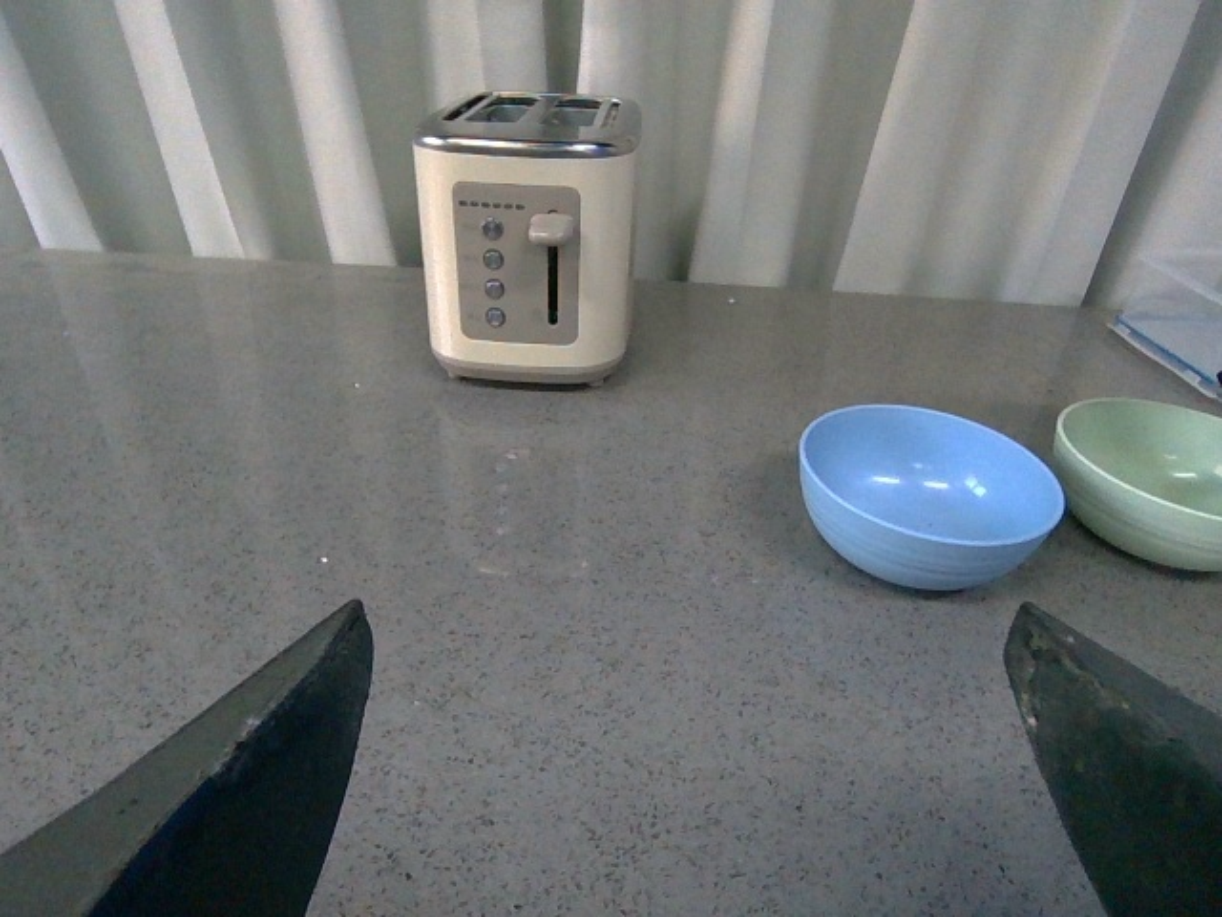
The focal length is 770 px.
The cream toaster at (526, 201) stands 18 cm high.
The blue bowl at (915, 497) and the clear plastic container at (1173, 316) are 40 cm apart.
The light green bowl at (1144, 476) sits 48 cm from the camera.
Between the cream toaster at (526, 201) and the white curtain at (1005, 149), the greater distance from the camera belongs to the white curtain.
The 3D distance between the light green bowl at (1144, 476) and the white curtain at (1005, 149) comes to 39 cm.
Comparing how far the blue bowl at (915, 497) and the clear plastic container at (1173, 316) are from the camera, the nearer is the blue bowl.
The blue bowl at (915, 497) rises 5 cm from the table.
